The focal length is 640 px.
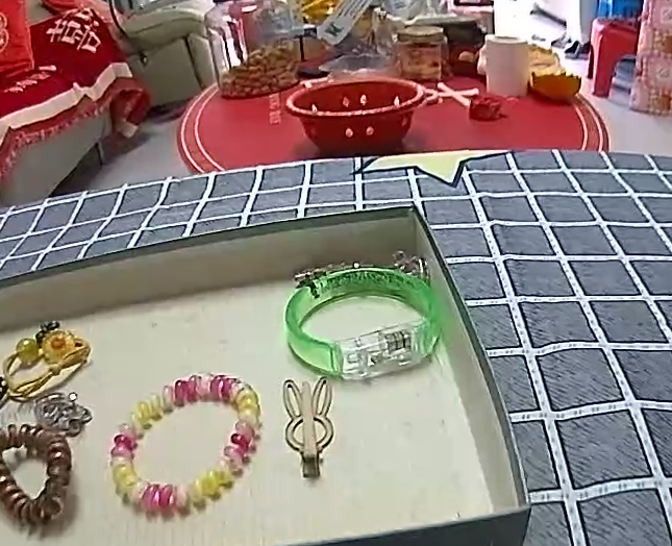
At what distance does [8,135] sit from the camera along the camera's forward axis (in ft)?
4.84

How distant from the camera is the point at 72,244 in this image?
1.496 ft

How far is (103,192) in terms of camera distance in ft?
1.73

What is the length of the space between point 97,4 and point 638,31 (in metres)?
2.25

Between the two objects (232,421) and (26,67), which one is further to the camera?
(26,67)

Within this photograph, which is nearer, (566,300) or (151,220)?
(566,300)

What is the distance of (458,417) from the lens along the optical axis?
0.841ft

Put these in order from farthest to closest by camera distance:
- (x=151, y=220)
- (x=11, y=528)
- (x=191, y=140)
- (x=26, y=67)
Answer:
(x=26, y=67), (x=191, y=140), (x=151, y=220), (x=11, y=528)

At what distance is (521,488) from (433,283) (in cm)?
14.8

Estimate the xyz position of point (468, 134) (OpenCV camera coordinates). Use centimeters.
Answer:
(18.3, -20.1, 88.4)

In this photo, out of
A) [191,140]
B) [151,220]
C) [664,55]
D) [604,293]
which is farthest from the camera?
[664,55]

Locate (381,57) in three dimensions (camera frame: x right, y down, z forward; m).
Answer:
(0.085, -0.416, 1.179)

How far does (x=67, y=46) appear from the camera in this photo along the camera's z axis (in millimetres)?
1960

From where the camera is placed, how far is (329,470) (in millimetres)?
238

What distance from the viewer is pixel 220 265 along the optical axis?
0.35 m

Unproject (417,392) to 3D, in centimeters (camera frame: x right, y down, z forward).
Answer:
(3.5, 5.1, 27.2)

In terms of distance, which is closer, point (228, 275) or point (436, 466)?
point (436, 466)

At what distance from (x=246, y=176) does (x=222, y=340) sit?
0.743 ft

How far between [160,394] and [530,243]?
23.1cm

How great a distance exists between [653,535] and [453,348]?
0.394ft

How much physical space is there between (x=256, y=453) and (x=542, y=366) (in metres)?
0.14

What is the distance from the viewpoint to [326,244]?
1.166ft

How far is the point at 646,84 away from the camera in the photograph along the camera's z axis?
7.385 ft
